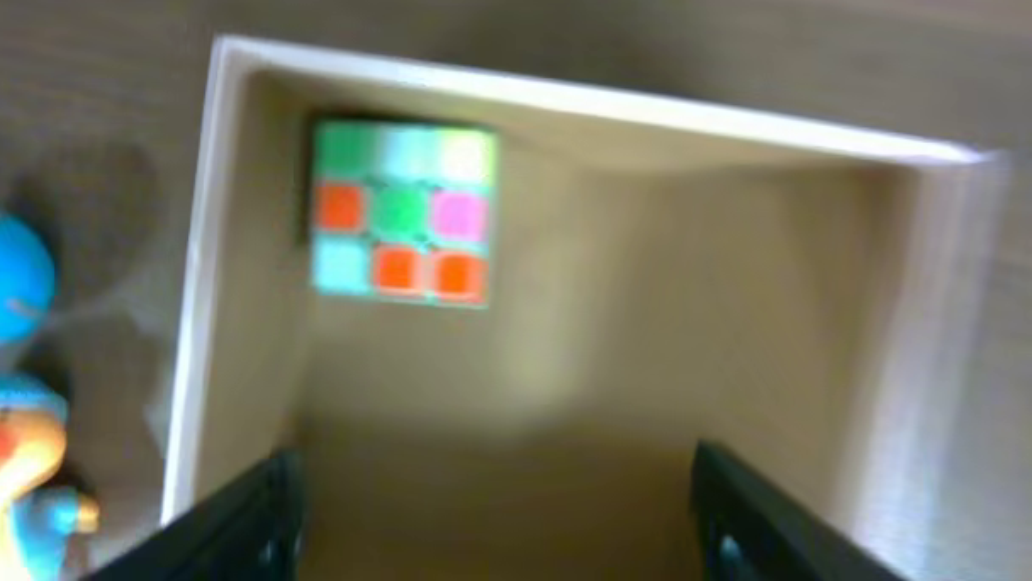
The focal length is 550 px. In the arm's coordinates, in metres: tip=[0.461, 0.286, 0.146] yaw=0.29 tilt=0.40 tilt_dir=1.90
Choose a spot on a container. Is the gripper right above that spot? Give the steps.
Container: pixel (744, 248)
Going straight down, the gripper lands at: (491, 343)
Offset right in the image ≈ 0.108 m
Offset up in the image ≈ 0.042 m
Image right, in the arm's axes = (cos(yaw), sin(yaw)) = (cos(0.29), sin(0.29)) = (0.958, 0.286)
Image up, in the arm's axes = (-sin(yaw), cos(yaw)) = (-0.286, 0.958)
Move = offset right × image right + offset up × image up = 0.108 × (0.958, 0.286) + 0.042 × (-0.286, 0.958) = (0.091, 0.071) m
New position = tip + move = (0.461, 0.286) + (0.091, 0.071) = (0.552, 0.357) m
Length of the move = √(0.091² + 0.071²) = 0.115 m
Lined up (within 0.02 m)? 0.115 ≥ 0.02, so no
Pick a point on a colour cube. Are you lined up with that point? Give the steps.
Colour cube: pixel (404, 175)
Going straight down, the gripper lands at: (491, 343)
Offset right in the image ≈ -0.028 m
Offset up in the image ≈ 0.065 m
Image right, in the arm's axes = (cos(yaw), sin(yaw)) = (cos(0.29), sin(0.29)) = (0.958, 0.286)
Image up, in the arm's axes = (-sin(yaw), cos(yaw)) = (-0.286, 0.958)
Move = offset right × image right + offset up × image up = -0.028 × (0.958, 0.286) + 0.065 × (-0.286, 0.958) = (-0.045, 0.054) m
New position = tip + move = (0.461, 0.286) + (-0.045, 0.054) = (0.416, 0.340) m
Length of the move = √((-0.045)² + 0.054²) = 0.070 m
Lined up (within 0.02 m)? 0.070 ≥ 0.02, so no
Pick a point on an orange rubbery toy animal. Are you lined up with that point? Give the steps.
Orange rubbery toy animal: pixel (11, 524)
Going straight down, the gripper lands at: (491, 343)
Offset right in the image ≈ -0.189 m
Offset up in the image ≈ -0.069 m
Image right, in the arm's axes = (cos(yaw), sin(yaw)) = (cos(0.29), sin(0.29)) = (0.958, 0.286)
Image up, in the arm's axes = (-sin(yaw), cos(yaw)) = (-0.286, 0.958)
Move = offset right × image right + offset up × image up = -0.189 × (0.958, 0.286) + (-0.069) × (-0.286, 0.958) = (-0.161, -0.120) m
New position = tip + move = (0.461, 0.286) + (-0.161, -0.120) = (0.300, 0.166) m
Length of the move = √((-0.161)² + (-0.120)²) = 0.201 m
Lined up (within 0.02 m)? 0.201 ≥ 0.02, so no
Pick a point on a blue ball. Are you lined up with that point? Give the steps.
Blue ball: pixel (0, 269)
Going straight down, the gripper lands at: (491, 343)
Offset right in the image ≈ -0.185 m
Offset up in the image ≈ 0.032 m
Image right, in the arm's axes = (cos(yaw), sin(yaw)) = (cos(0.29), sin(0.29)) = (0.958, 0.286)
Image up, in the arm's axes = (-sin(yaw), cos(yaw)) = (-0.286, 0.958)
Move = offset right × image right + offset up × image up = -0.185 × (0.958, 0.286) + 0.032 × (-0.286, 0.958) = (-0.186, -0.022) m
New position = tip + move = (0.461, 0.286) + (-0.186, -0.022) = (0.275, 0.264) m
Length of the move = √((-0.186)² + (-0.022)²) = 0.187 m
Lined up (within 0.02 m)? 0.187 ≥ 0.02, so no
